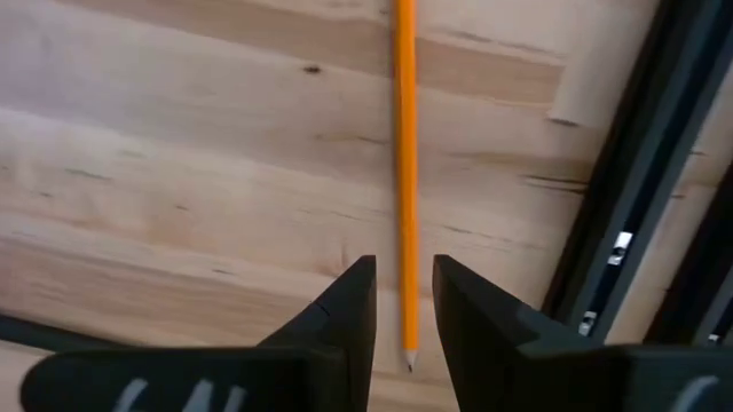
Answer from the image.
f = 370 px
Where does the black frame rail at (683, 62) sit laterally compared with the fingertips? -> right: 10.7cm
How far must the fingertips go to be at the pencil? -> approx. 8.4cm
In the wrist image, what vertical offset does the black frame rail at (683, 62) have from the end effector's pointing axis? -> up: 5.8cm
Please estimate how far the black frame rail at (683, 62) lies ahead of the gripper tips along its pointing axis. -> approx. 5.5cm
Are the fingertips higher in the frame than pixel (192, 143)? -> no
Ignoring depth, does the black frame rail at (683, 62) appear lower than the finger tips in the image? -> no
